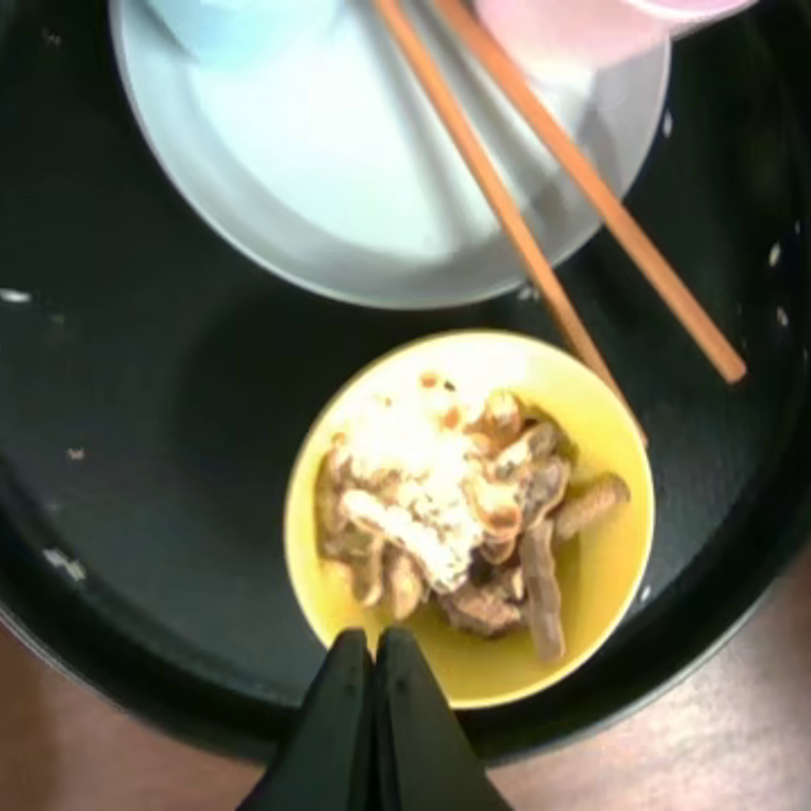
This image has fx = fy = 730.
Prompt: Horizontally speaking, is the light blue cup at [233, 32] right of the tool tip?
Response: Nope

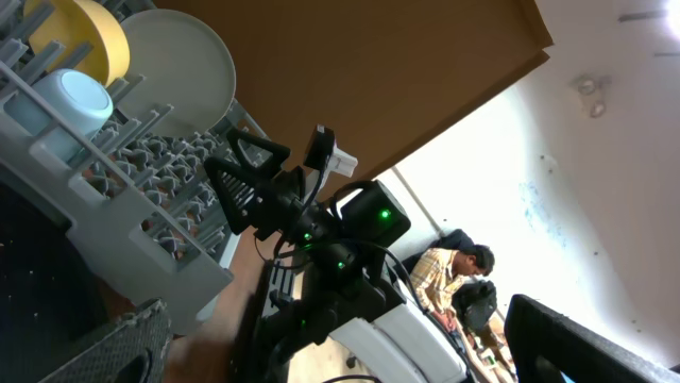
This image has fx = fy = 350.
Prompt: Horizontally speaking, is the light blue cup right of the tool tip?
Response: Nope

